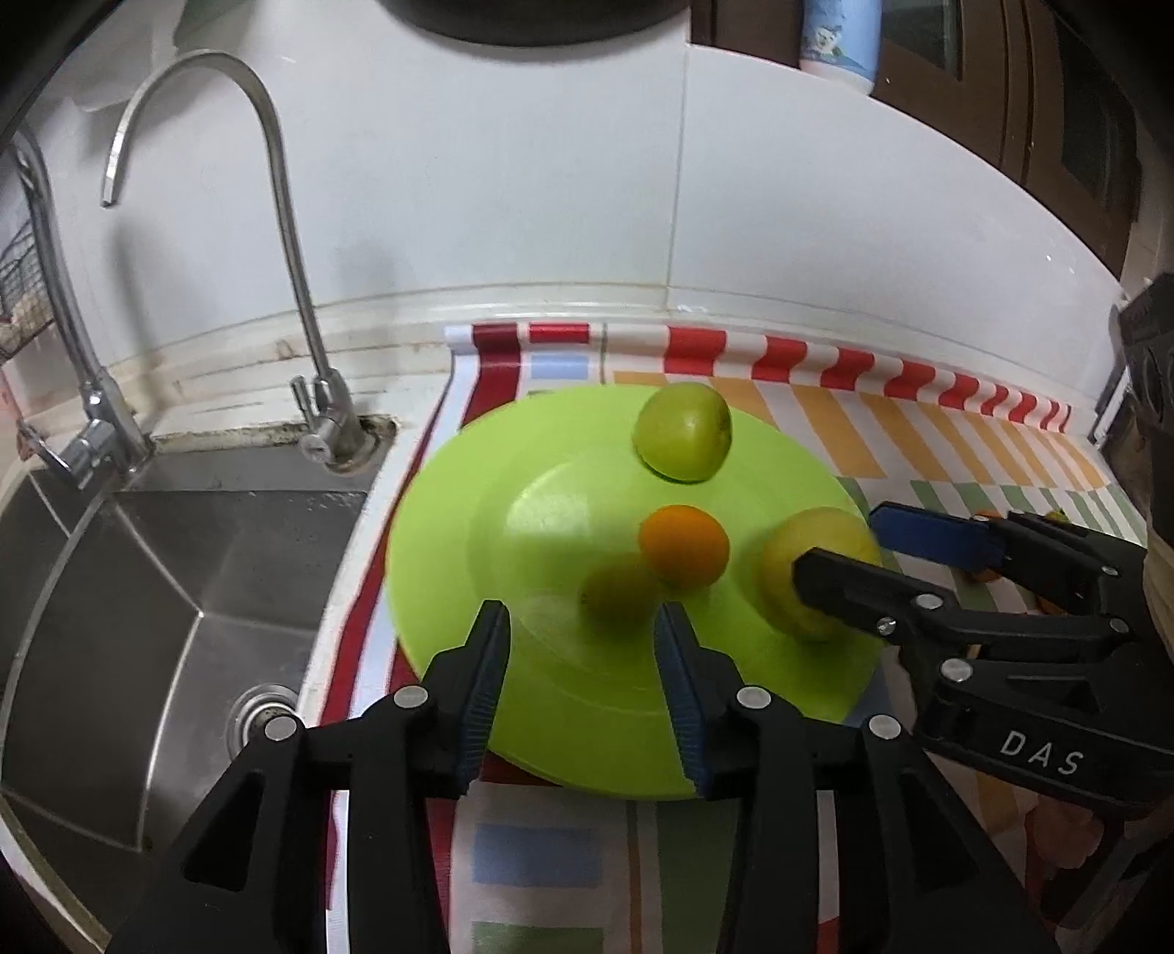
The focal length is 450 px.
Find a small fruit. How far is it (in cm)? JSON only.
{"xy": [682, 432], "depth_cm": 20.2}
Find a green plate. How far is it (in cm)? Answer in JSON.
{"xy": [544, 492], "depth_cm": 22.1}
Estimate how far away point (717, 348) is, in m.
0.30
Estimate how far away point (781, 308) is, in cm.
30.2
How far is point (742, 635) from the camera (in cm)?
16.7
